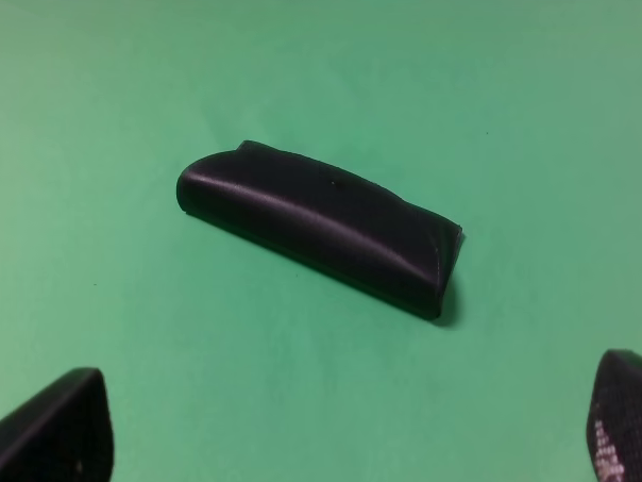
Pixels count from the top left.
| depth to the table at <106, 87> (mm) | 455 |
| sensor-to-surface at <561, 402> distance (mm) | 341 |
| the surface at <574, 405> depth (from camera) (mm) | 340 |
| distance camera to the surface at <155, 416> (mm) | 328 |
